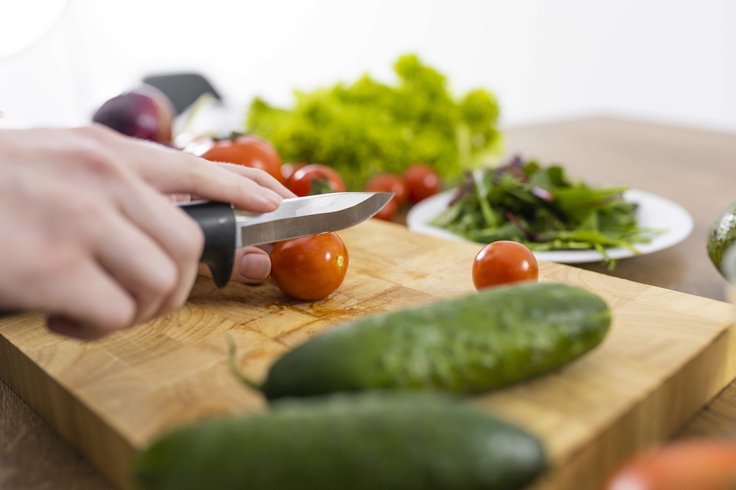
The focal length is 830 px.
farther object (the knife | the white plate): white plate
the white plate measured length (m): 0.195
real distance the curly green lettuce at 383,125 to the white plate at 645,213 (m): 0.240
the dark green vegetable at 450,344 observed depth (m): 0.324
